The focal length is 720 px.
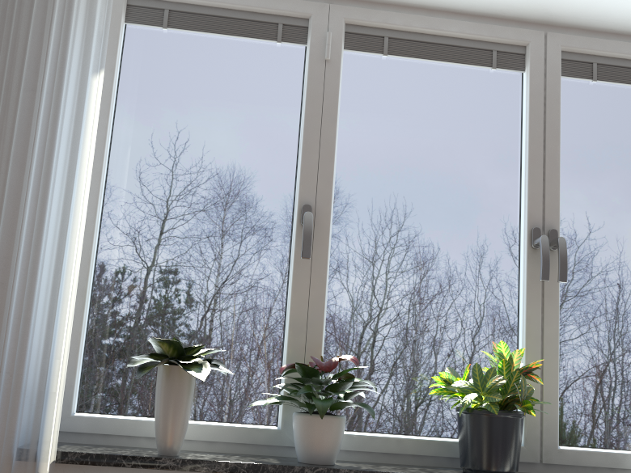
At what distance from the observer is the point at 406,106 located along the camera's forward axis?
2440 mm

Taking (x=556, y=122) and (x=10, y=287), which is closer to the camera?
(x=10, y=287)

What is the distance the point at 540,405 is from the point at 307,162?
3.50ft

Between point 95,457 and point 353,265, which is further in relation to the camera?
point 353,265

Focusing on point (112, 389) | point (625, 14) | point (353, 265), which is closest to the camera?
point (112, 389)

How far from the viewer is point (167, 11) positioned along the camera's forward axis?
2376 mm

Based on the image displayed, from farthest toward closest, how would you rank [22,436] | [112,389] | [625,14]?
[625,14] → [112,389] → [22,436]

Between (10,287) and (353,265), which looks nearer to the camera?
(10,287)

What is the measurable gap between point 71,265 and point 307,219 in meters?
0.71

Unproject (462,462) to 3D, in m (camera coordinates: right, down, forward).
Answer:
(0.42, 0.65, 2.03)

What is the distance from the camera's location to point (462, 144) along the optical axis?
8.00ft

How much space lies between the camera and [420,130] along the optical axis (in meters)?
2.43

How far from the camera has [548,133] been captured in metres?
2.45

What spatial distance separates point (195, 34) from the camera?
2.39 meters

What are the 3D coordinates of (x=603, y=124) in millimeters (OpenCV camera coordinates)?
(999, -386, 2524)

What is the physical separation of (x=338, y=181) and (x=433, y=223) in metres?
0.34

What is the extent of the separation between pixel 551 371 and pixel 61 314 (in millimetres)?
1487

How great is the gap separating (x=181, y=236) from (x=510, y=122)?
3.86 feet

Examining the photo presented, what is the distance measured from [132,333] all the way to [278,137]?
30.7 inches

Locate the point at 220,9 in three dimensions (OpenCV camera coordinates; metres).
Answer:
(-0.32, -0.75, 2.40)

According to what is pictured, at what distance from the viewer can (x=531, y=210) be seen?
238 centimetres

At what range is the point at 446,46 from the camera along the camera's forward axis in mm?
2489

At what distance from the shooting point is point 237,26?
2403mm
